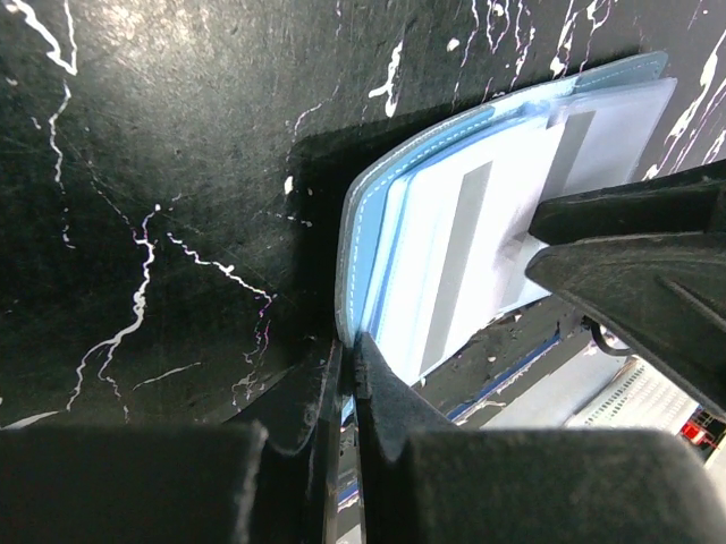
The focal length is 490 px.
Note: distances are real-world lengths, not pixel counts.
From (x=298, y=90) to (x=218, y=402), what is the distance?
8.5cm

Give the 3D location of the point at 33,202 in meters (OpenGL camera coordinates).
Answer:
(-0.050, 0.011, -0.073)

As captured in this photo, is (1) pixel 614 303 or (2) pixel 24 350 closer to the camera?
(2) pixel 24 350

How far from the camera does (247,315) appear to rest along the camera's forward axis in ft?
0.394

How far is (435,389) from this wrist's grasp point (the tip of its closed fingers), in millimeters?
117

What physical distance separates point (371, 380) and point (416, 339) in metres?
0.058

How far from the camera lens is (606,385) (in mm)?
770

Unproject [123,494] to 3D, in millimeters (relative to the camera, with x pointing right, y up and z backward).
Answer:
(-15, -14, -30)

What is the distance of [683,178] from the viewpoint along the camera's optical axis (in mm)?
156

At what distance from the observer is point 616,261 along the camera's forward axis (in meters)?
0.141

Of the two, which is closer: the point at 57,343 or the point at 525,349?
the point at 57,343

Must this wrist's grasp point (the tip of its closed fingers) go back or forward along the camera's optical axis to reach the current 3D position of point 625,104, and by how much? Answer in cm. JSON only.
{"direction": "forward", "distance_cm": 2.3}

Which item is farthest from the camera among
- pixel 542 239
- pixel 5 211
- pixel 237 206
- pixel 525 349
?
pixel 525 349

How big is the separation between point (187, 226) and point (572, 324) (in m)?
0.337

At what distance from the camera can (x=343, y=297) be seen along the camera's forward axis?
0.118m

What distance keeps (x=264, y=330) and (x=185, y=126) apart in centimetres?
6.1

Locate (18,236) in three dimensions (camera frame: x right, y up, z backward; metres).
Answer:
(-0.053, 0.006, -0.074)

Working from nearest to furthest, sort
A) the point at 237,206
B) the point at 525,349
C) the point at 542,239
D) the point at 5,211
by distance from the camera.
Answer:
the point at 5,211 → the point at 237,206 → the point at 542,239 → the point at 525,349

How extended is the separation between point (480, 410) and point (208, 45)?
11.79 inches

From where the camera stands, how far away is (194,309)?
0.107 meters

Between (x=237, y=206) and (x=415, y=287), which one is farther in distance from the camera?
(x=415, y=287)

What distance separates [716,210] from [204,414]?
6.53 inches

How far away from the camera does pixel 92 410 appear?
0.342ft

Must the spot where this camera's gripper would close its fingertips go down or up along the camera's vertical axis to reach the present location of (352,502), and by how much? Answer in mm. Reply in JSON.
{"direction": "down", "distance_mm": 101}

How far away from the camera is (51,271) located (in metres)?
0.081

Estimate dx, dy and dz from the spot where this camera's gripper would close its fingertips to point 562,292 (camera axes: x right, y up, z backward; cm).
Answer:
(6.8, 1.3, -0.5)

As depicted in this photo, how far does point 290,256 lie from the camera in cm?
11.8
